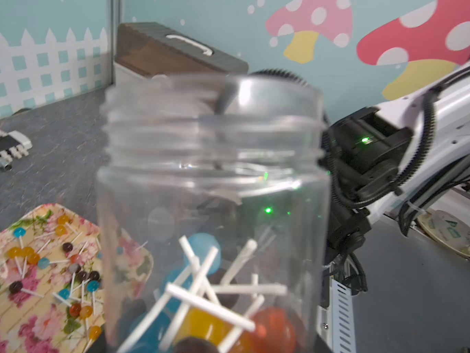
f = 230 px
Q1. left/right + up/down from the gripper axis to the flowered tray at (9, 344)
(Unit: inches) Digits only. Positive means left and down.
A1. [9, 7]

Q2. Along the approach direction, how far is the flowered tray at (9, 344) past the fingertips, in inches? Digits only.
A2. 4

